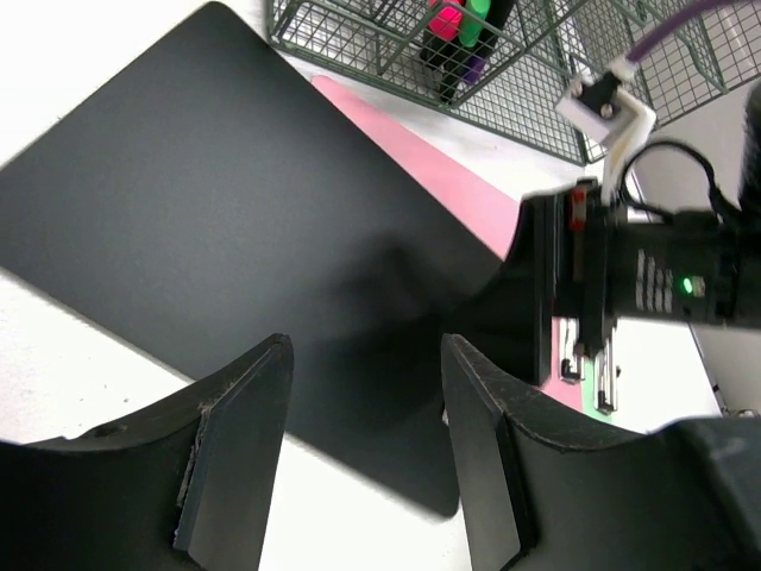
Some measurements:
Projected onto the approach axis, the distance from the fingertips to the green-capped marker at column 471, row 26 comes to 27.3 cm.
The lateral offset of the green-capped marker at column 471, row 26 from the gripper fingertips is 6.9 cm to the right.
